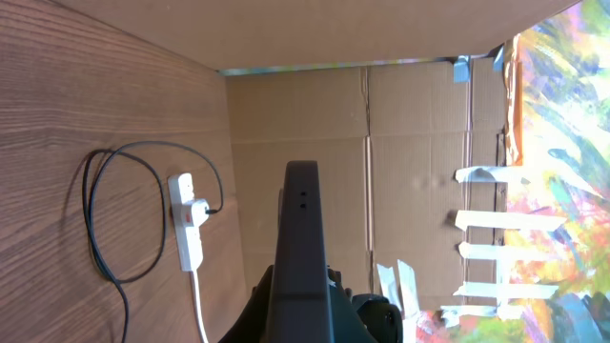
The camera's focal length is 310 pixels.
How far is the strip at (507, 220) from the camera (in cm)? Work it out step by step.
Actual span ~ 33.4 cm
Edge pixels: (456, 220), (564, 221)
Span in the image = sqrt((564 - 456)**2 + (221 - 220)**2) = 108 px
Depth = focal length * actual span / span in the image = 310 * 33.4 / 108 = 95.9 cm
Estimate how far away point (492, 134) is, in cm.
94.2
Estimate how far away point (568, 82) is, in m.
0.906
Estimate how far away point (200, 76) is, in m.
0.796
